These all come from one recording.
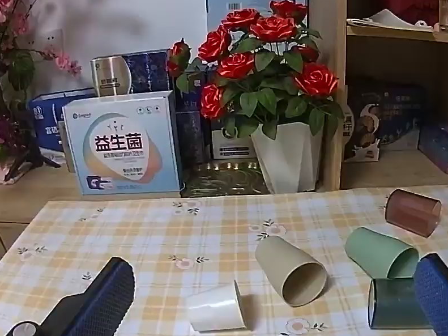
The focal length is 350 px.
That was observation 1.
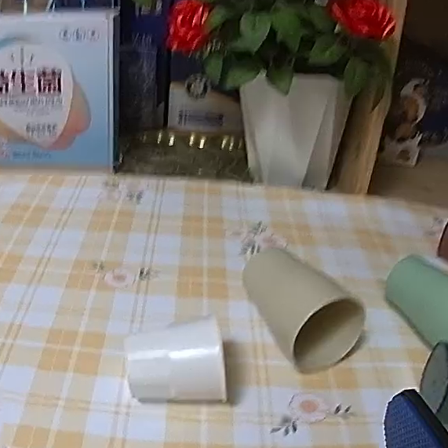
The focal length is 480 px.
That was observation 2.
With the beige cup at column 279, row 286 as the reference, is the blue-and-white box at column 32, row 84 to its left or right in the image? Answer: left
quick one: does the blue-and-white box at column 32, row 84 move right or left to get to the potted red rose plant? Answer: right
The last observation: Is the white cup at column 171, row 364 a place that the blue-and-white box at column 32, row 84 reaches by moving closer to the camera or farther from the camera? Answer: closer
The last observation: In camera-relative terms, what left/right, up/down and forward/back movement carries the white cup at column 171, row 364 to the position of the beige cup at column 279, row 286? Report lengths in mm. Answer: right by 86 / up by 49 / forward by 68
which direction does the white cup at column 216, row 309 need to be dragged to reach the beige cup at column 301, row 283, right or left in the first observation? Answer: right
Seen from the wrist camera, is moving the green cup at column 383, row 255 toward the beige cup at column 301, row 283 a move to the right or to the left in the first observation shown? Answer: left
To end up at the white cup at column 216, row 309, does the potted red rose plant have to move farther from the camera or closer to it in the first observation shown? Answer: closer
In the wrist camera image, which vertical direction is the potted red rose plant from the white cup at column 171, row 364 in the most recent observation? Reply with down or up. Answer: up
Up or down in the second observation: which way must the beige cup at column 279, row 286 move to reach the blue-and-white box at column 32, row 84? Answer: up
